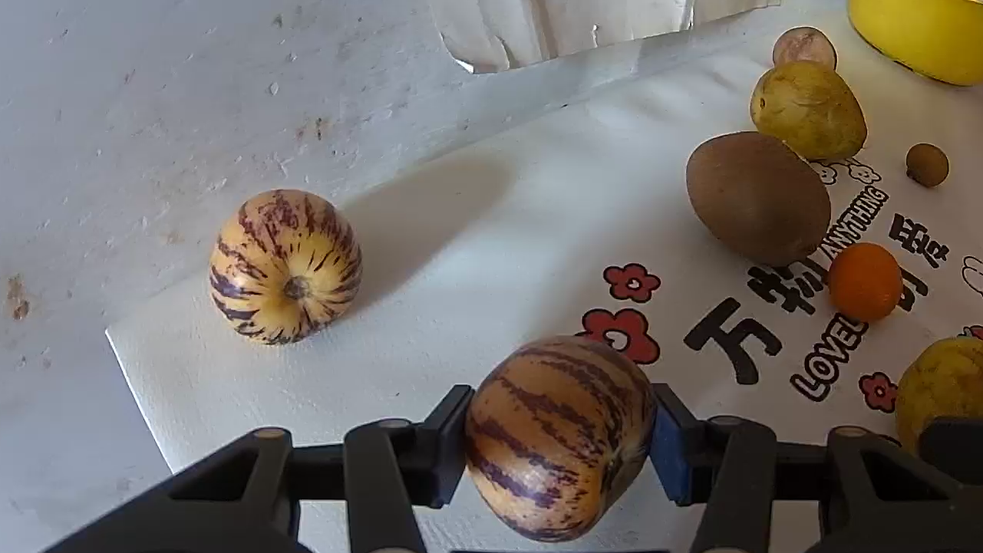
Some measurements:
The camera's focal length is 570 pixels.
the striped cream-and-purple melon at (x=559, y=422), width
Answer: The width across the striped cream-and-purple melon at (x=559, y=422) works out to 1.6 inches.
From the camera's point of view, which is nearer: the yellow bowl or the kiwi at (x=751, y=190)?
Answer: Of the kiwi at (x=751, y=190) and the yellow bowl, the one nearer the lens is the kiwi.
Camera-to-striped cream-and-purple melon at (x=559, y=422) range?
Answer: The z-distance from the camera to the striped cream-and-purple melon at (x=559, y=422) is 4.6 inches.
